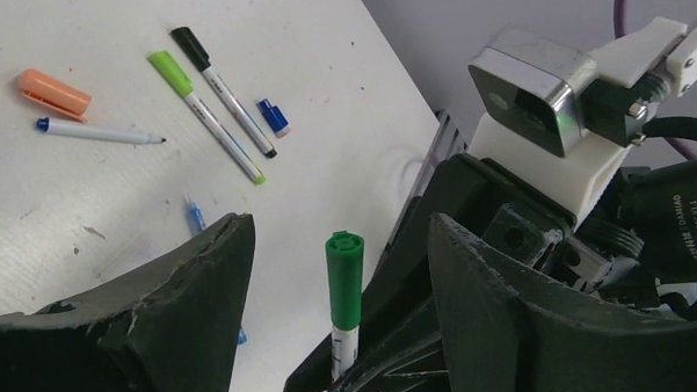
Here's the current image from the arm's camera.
> If the blue cap near (270, 111) and the orange cap near (45, 91) traded places, would the blue cap near (270, 111) then be on the right or left of the orange cap near (45, 91) in the photo?
left
> Would the blue cap near (270, 111) need a longer hook than the orange cap near (45, 91) to pull it in to the camera?
yes
> Looking at a see-through print of this image from the printed side, is the orange cap near (45, 91) to the left or right of the blue cap near (270, 111)?
left
> Splitting the photo into two halves along a vertical line through the gripper, is the blue pen near (195, 216) missing from the left or right part?
right
